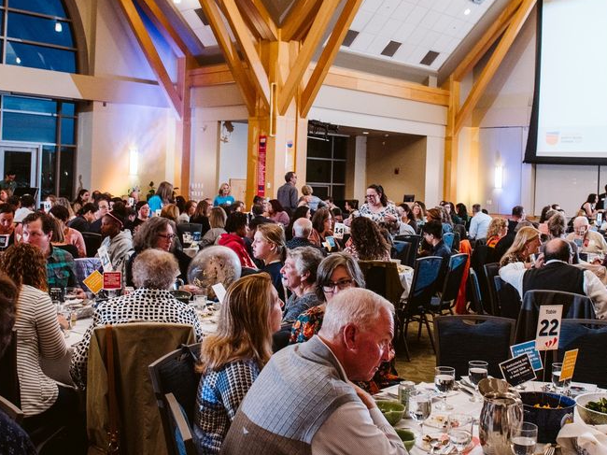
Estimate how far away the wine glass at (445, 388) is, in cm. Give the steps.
Endpoints: (445, 366), (445, 409)
Actual span ≈ 16.5 cm
Span in the image = 409 - 366 = 43 px
Focal length ≈ 740 px
Distance = focal length · actual span / span in the image = 740 · 16.5 / 43 = 284.0 cm
